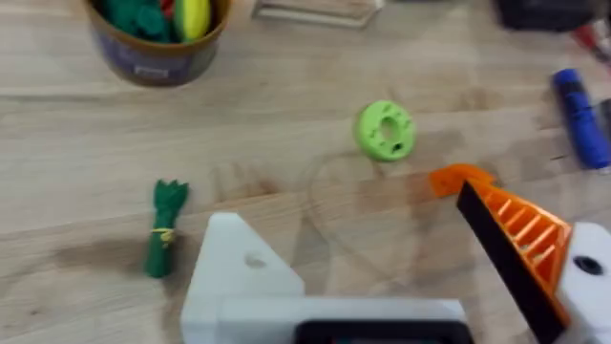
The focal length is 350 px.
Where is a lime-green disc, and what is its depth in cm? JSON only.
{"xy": [385, 127], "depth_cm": 51.2}
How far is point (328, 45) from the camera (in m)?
0.514
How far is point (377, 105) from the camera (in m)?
0.499
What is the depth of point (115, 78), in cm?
39.1
